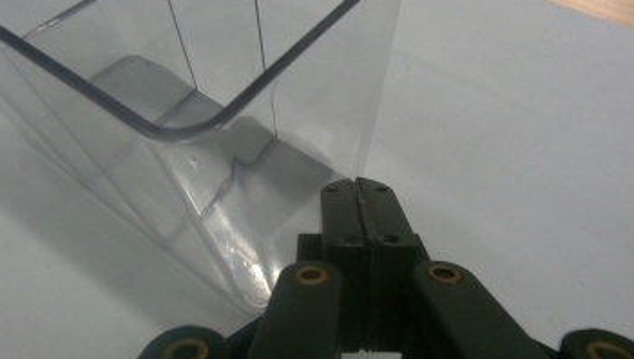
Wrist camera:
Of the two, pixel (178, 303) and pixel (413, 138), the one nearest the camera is pixel (178, 303).
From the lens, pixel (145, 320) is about 4.6 in away.
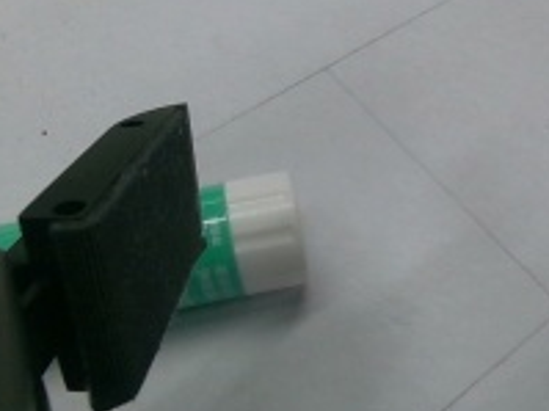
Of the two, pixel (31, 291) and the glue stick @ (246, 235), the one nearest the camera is pixel (31, 291).
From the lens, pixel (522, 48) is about 6.7 in away.
